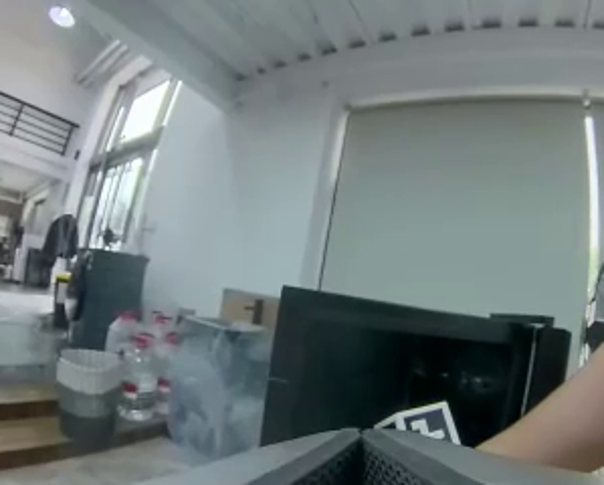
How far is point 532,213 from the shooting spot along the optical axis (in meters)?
1.488

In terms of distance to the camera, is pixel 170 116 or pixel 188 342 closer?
pixel 188 342

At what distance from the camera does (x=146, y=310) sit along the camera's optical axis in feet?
9.728

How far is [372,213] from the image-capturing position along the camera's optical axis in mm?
2071

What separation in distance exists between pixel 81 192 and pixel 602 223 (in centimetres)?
761.0

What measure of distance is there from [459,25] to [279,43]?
1334mm

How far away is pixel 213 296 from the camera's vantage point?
7.994 feet

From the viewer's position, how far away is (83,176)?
18.630ft

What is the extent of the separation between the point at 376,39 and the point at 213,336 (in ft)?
7.451

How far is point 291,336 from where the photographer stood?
13.23 inches

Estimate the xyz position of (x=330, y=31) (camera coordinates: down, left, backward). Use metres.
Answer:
(-1.546, -0.161, -2.027)

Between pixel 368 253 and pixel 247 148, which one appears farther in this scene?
pixel 247 148

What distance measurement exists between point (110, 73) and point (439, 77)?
6567 millimetres

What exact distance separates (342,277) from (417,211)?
0.683 m

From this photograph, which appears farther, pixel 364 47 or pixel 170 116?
pixel 170 116

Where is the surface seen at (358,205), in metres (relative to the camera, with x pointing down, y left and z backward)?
(-0.272, -0.398, -2.146)

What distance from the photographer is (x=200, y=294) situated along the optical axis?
99.51 inches

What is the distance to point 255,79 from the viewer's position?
2.687 meters

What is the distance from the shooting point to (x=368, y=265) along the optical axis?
6.569ft

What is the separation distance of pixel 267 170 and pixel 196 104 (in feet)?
5.253

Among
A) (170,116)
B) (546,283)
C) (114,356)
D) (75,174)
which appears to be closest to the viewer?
(546,283)

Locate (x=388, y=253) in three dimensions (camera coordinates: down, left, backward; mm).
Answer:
(67, -568, -1941)

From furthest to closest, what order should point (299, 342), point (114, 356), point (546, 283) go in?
point (114, 356), point (546, 283), point (299, 342)
